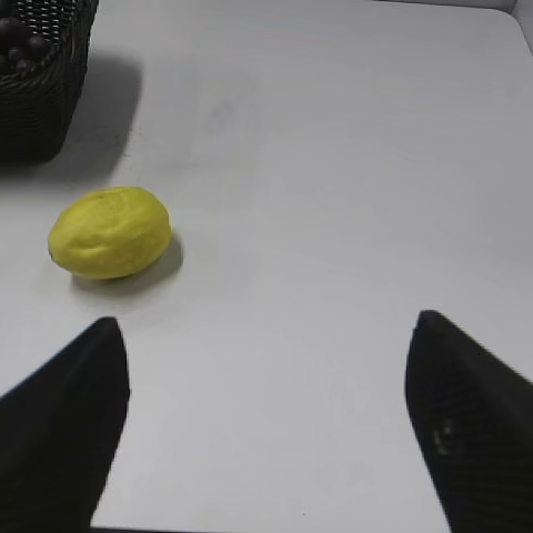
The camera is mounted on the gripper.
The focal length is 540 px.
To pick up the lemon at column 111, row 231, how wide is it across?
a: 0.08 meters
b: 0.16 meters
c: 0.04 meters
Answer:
a
